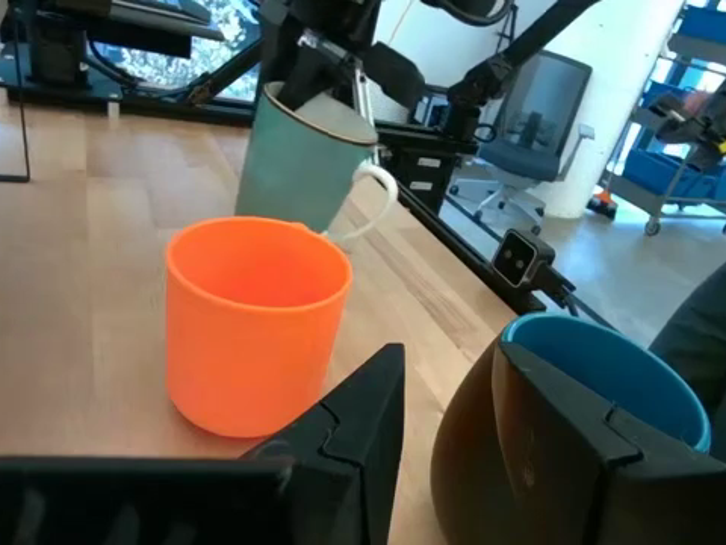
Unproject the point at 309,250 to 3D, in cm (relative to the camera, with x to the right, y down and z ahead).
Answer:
(-2.9, -1.2, 27.4)

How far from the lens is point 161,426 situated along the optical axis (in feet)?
0.838

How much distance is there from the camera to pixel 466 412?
7.95 inches

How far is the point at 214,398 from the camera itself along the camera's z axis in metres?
0.237

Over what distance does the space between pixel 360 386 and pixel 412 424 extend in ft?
0.747

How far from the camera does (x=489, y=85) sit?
0.727 m

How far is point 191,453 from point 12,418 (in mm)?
83

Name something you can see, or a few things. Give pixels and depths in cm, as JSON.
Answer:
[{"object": "orange mug", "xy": [251, 327], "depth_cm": 21.3}, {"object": "blue mug", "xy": [625, 367], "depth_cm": 21.8}]

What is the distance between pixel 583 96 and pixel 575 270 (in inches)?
48.49

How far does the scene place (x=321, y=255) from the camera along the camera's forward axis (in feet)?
0.886

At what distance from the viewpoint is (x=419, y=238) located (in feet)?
1.756

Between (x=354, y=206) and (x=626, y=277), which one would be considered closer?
(x=354, y=206)

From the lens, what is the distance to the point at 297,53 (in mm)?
394

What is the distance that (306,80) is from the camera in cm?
38.5

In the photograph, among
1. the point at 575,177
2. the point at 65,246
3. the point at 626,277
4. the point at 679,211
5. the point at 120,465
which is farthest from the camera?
the point at 679,211

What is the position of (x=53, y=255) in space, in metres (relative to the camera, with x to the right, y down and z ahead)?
(-0.214, -0.012, 0.358)

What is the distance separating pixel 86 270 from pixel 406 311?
0.232 meters

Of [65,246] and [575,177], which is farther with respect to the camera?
[575,177]
